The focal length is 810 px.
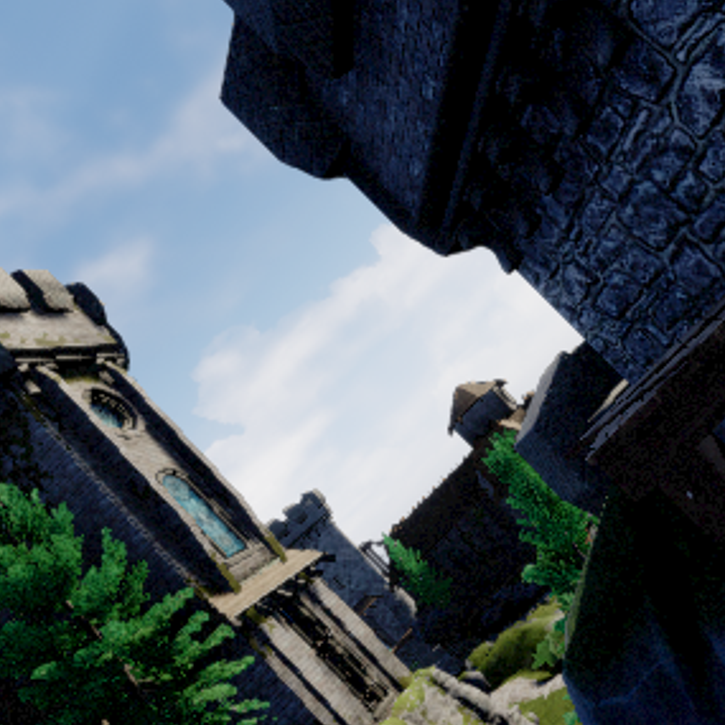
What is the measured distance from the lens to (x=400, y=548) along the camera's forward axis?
66.5 meters

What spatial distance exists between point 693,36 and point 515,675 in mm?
38809

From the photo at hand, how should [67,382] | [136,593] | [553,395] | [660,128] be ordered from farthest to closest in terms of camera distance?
[67,382]
[136,593]
[553,395]
[660,128]

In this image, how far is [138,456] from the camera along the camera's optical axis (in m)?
30.1

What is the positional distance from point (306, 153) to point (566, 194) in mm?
3843

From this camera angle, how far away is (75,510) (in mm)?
28128

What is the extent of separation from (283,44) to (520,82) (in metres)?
2.97

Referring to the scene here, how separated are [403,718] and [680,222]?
978 inches

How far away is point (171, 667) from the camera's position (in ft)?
69.0

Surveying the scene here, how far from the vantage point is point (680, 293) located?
7.64 metres

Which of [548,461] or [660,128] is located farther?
[548,461]

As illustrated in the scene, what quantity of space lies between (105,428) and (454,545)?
43.4 m

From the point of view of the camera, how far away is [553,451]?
36.7ft

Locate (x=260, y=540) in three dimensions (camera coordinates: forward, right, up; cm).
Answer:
(3098, -339, -649)

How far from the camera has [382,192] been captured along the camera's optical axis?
1052cm

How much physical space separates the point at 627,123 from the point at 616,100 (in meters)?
0.22

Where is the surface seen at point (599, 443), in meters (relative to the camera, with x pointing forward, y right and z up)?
(4.54, 1.38, -0.47)

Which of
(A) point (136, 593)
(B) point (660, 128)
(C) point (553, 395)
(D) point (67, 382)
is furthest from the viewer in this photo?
(D) point (67, 382)

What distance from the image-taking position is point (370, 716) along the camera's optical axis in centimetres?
2729

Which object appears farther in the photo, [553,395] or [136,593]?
[136,593]

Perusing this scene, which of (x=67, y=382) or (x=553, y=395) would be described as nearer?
(x=553, y=395)

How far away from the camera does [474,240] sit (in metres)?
9.84

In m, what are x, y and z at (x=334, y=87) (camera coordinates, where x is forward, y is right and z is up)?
(9.71, -0.24, 3.19)
